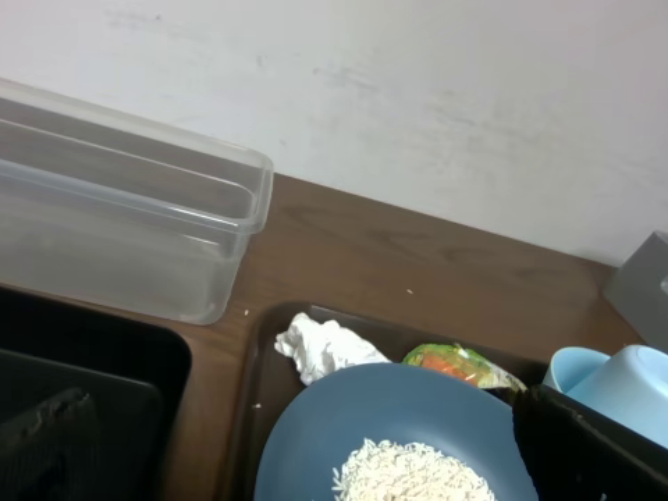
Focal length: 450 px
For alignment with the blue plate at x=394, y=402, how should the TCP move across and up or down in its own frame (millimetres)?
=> Right by 55 millimetres, then down by 132 millimetres.
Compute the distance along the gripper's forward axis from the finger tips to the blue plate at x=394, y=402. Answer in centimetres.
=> About 13.7 centimetres.
